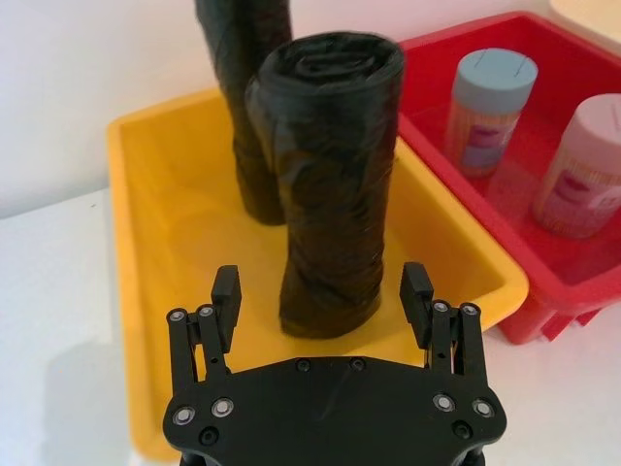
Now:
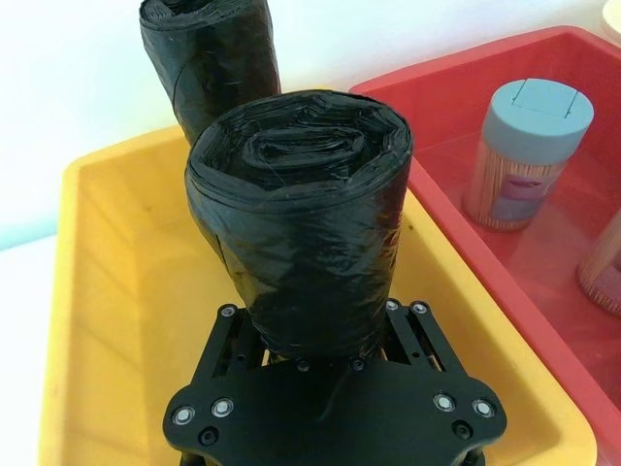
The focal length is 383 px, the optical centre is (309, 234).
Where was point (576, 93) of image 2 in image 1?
[525, 58]
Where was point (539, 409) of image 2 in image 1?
[492, 268]
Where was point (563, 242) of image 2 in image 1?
[521, 185]
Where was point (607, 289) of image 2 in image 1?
[552, 213]
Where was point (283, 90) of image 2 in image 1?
hidden
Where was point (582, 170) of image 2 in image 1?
[538, 130]
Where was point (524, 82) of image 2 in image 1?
[485, 50]
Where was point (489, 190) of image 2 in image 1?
[460, 142]
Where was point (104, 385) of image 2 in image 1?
[156, 288]
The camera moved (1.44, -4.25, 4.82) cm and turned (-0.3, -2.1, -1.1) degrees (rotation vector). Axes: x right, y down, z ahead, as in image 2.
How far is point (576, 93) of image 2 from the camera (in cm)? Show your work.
In image 1: (525, 58)
Lens distortion: small
With the camera's turn undone = (525, 58) rotated by (0.3, 2.1, 1.1) degrees = (548, 56)
Parallax in y = 56 - 93 = -37 px
Pixels from centre = 56 - 234 = -178 px
Depth = (focal length * move down - pixels from centre * move ahead) / parallax = (383 * (-4.25) - (-178) * 4.82) / (-37) = (-1627.75 - (-857.96)) / (-37) = -769.79 / (-37) = 20.8 cm
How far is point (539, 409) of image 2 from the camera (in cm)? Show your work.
In image 1: (492, 268)
Lens distortion: small
With the camera's turn undone = (492, 268) rotated by (0.3, 2.1, 1.1) degrees = (509, 270)
Parallax in y = 270 - 409 = -139 px
Pixels from centre = 270 - 234 = 36 px
Depth = (focal length * move down - pixels from centre * move ahead) / parallax = (383 * (-4.25) - 36 * 4.82) / (-139) = (-1627.75 - 173.52) / (-139) = -1801.27 / (-139) = 13.0 cm
